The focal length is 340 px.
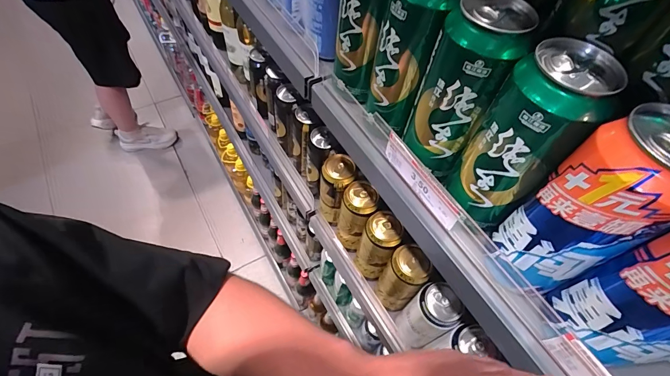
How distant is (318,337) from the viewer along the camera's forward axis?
26.8cm

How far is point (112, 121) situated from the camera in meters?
1.862

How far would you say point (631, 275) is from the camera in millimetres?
206

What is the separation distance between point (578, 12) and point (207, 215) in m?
1.877

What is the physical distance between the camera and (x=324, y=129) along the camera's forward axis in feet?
2.093

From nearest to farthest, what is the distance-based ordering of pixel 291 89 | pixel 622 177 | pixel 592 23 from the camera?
pixel 622 177 → pixel 592 23 → pixel 291 89

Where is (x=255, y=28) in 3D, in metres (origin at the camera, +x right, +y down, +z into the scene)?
(-0.164, -0.330, 0.708)

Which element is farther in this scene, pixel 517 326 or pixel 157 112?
pixel 157 112

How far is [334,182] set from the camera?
0.589 meters

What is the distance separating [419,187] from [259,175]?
3.329ft

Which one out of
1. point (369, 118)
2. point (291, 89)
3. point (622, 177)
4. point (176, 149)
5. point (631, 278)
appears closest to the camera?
point (622, 177)

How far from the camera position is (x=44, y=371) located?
0.192 metres

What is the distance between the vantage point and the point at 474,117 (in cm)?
28.1

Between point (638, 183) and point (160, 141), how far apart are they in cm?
217.8

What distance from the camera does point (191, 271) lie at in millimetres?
310

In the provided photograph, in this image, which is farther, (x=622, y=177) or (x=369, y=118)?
(x=369, y=118)

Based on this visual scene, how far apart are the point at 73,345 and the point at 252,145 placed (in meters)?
1.085

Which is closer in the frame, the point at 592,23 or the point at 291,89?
the point at 592,23

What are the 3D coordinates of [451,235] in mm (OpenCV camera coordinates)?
(111, 46, 329)

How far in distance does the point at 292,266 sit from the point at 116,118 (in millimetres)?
1330

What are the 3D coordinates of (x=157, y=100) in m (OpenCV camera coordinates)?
(-1.149, -0.566, 2.220)

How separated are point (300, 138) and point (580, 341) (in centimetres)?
54.3

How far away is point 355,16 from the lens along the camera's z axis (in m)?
0.334
